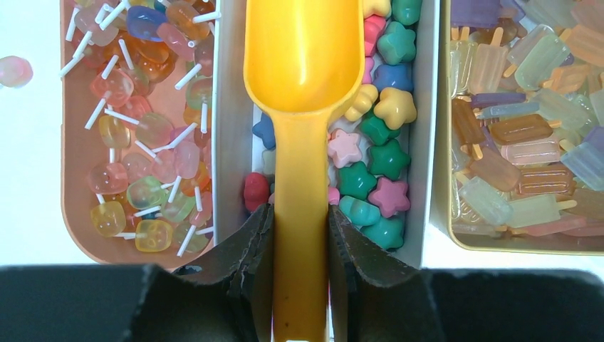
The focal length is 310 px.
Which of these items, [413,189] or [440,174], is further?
[413,189]

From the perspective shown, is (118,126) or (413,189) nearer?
(413,189)

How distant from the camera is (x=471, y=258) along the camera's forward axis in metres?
0.19

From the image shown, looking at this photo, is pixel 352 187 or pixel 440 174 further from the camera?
pixel 352 187

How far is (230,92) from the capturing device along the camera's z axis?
16.0 centimetres

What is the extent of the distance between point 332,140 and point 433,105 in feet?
0.20

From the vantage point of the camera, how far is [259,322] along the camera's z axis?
80mm

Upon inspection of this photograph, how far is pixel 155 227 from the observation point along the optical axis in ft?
0.64

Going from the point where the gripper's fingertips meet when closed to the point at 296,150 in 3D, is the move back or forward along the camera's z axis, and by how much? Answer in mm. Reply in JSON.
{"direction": "back", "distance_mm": 19}

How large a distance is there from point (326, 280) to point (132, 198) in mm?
147

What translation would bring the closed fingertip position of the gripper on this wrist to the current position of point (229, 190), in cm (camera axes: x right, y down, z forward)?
(-3.9, -1.0, 1.4)

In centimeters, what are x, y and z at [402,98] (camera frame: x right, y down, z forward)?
(5.2, -4.1, 16.8)

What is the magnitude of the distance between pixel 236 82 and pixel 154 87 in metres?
0.07

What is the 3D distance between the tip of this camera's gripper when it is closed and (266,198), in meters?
0.05

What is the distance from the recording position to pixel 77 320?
3.0cm

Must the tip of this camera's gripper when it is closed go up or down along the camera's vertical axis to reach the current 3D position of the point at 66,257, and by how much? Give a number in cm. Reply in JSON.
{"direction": "down", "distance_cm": 4.5}

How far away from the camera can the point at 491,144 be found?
166mm

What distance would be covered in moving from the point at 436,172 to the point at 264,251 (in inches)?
4.03

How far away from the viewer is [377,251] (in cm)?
8.9

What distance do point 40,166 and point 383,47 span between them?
0.26 m

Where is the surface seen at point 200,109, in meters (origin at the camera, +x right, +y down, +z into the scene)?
(-0.057, -0.035, 0.167)

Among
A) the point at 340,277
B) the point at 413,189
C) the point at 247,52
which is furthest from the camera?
the point at 413,189

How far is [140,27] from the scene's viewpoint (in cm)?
16.3

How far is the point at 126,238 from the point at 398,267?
183mm

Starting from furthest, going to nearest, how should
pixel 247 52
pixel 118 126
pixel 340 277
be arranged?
pixel 118 126 > pixel 247 52 > pixel 340 277

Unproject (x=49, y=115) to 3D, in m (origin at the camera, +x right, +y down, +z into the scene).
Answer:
(-0.193, -0.044, 0.229)

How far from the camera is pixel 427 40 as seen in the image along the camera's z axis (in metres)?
0.15
